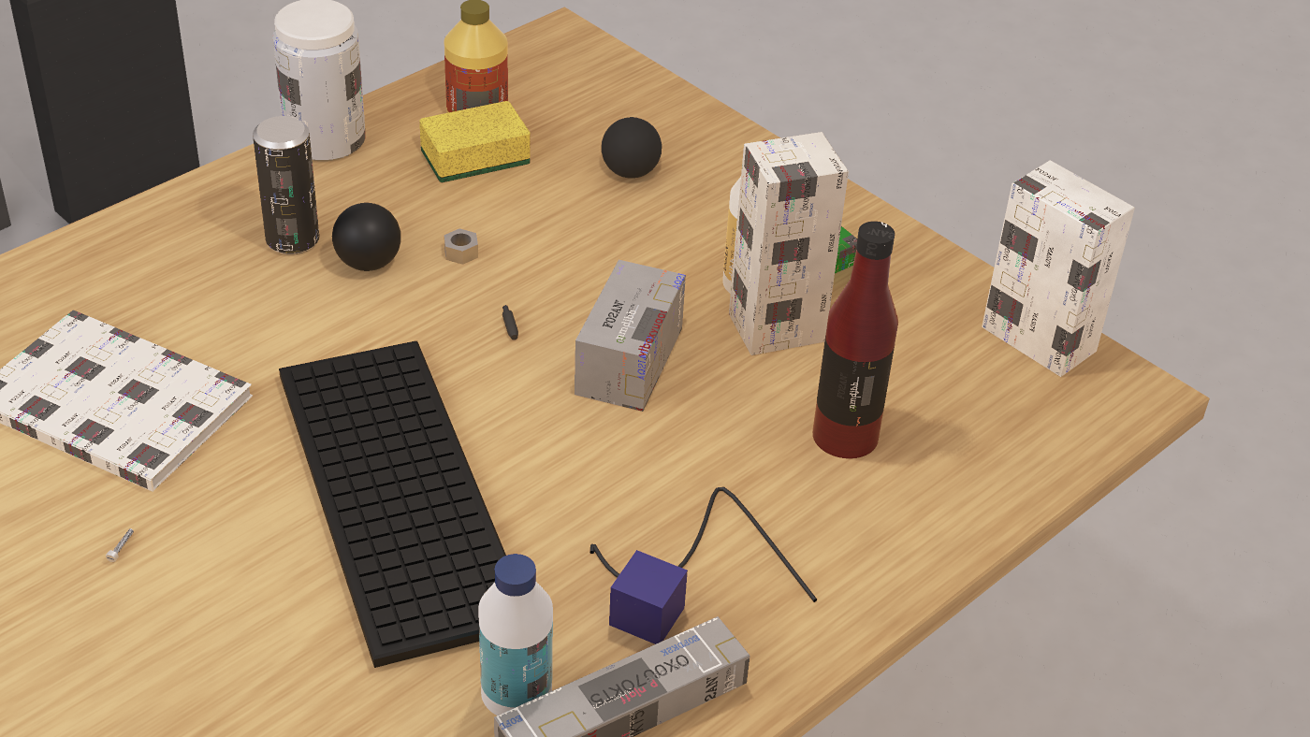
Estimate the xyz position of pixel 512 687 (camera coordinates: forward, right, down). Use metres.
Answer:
(1.397, -0.108, 0.241)

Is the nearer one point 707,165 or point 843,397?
point 843,397

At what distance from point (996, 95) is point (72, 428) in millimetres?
2242

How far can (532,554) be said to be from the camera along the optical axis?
155.2 cm

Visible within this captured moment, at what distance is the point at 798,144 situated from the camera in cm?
166.5

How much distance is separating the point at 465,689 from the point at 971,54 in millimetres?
2411

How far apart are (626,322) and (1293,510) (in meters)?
1.40

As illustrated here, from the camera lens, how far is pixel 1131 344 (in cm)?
294.0

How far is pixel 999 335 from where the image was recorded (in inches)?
70.22

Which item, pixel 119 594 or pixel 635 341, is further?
pixel 635 341

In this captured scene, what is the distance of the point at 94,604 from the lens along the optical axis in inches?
58.67

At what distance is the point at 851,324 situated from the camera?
1.56 metres

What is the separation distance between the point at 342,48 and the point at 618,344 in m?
0.47

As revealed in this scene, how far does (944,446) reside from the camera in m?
1.67

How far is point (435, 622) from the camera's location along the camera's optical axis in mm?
1470

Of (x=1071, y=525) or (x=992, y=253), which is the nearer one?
(x=1071, y=525)

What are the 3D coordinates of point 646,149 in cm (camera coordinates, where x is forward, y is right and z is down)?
(191.6, -0.9, -22.7)
